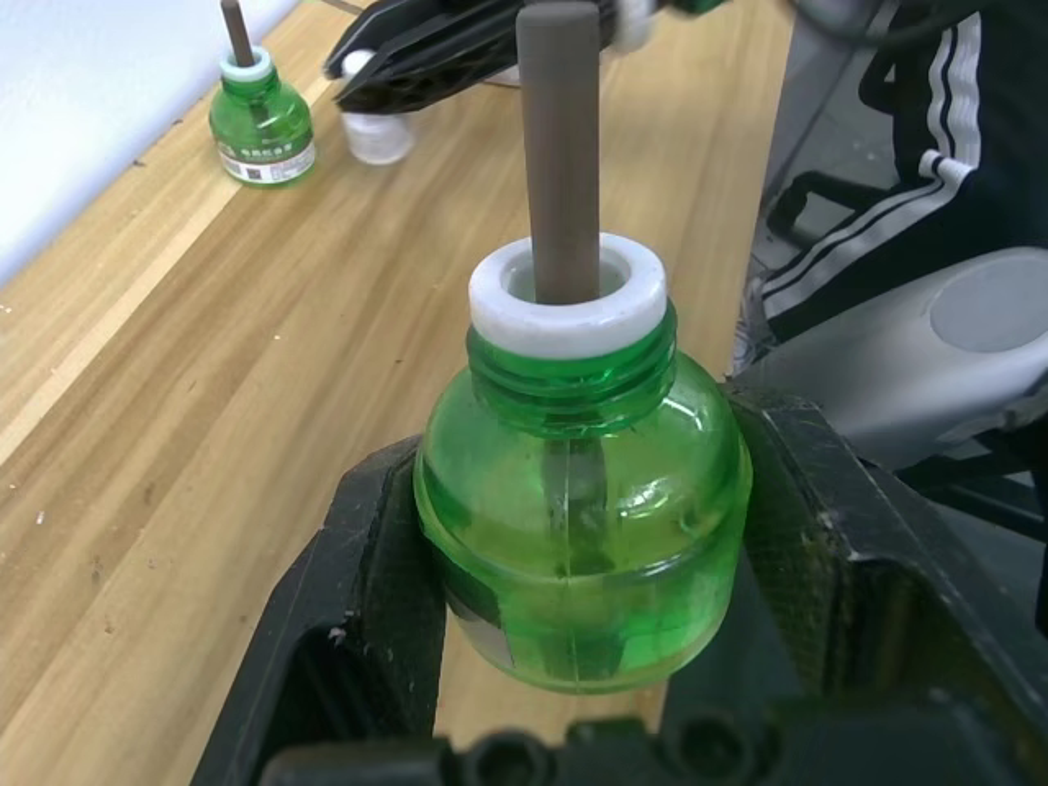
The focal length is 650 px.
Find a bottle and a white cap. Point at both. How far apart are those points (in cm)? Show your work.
Bottle: at (634, 433), depth: about 7.3 cm
White cap: at (601, 326), depth: about 6.5 cm
Offset in the image plane: about 1.2 cm
Depth offset = 7.3 - 6.5 = 0.8 cm
Straight-line distance = sqrt(offset in the image plane^2 + depth offset^2) = sqrt(1.2^2 + 0.8^2) = 1.4 cm
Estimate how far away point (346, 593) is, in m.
0.064
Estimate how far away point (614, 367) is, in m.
0.068
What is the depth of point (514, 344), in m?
0.067
